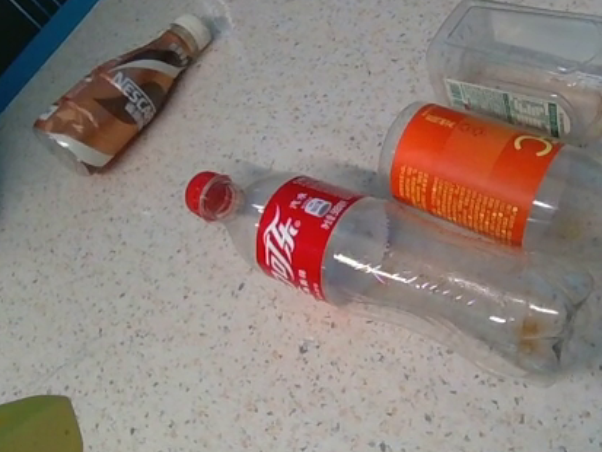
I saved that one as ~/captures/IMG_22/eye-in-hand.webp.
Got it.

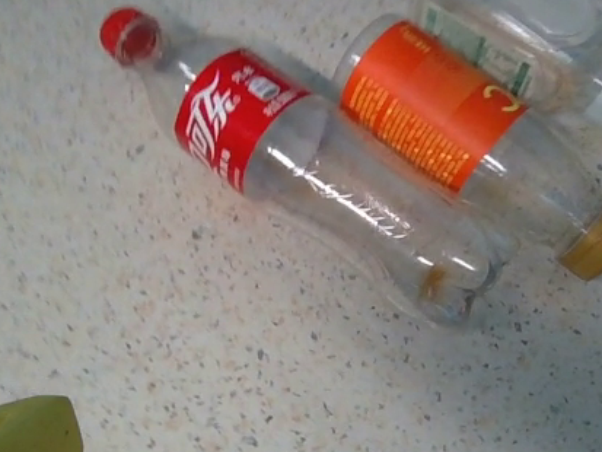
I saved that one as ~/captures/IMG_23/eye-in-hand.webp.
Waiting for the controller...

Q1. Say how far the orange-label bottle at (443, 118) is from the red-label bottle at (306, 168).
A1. 0.066 meters

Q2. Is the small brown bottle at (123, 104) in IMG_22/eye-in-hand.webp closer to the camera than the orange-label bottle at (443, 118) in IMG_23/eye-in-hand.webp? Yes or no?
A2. no

